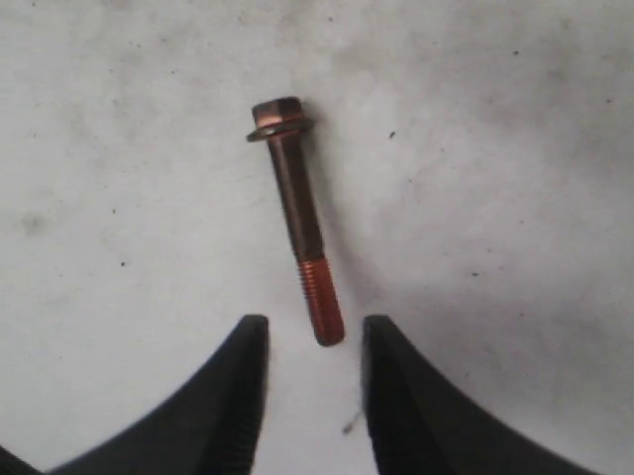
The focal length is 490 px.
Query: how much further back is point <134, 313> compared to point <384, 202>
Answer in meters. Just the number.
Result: 0.035
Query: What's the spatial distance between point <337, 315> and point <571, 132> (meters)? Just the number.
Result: 0.081
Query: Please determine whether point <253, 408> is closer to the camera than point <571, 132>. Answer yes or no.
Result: yes
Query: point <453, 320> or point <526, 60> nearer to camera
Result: point <526, 60>
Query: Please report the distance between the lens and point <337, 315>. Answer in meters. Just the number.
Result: 0.142
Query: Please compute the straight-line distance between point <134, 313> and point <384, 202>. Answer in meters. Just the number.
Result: 0.104
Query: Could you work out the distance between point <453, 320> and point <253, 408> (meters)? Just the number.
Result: 0.079
